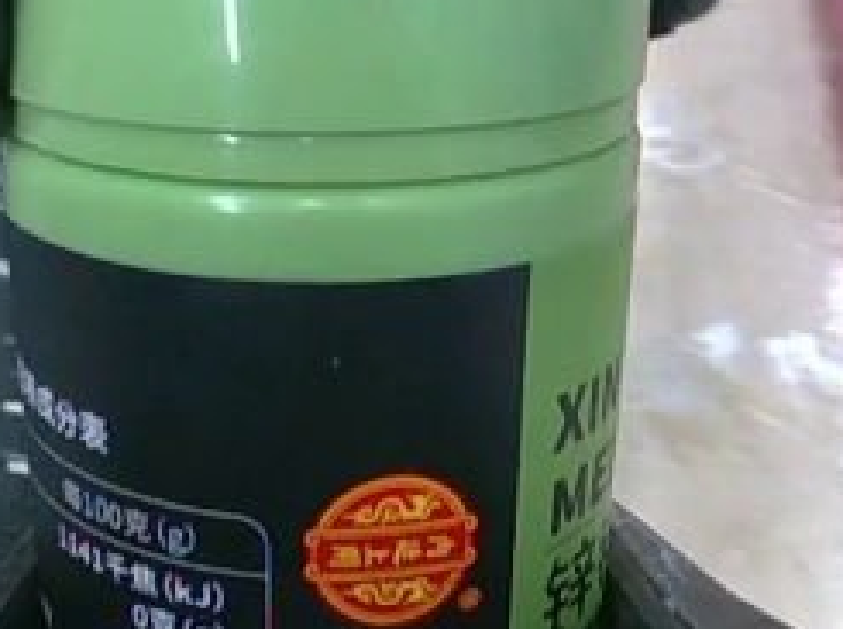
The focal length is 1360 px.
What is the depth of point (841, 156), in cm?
28.5
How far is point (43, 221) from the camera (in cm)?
9.2
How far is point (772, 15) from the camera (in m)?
0.287
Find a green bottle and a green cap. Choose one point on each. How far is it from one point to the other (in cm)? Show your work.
Green bottle: at (325, 149), depth ≈ 8.2 cm
Green cap: at (387, 1), depth ≈ 7.9 cm
Gap across the image ≈ 0.9 cm
Depth gap = 8.2 - 7.9 = 0.3 cm
Distance = √(gap across the image² + depth gap²) = √(0.9² + 0.3²) = 0.9 cm
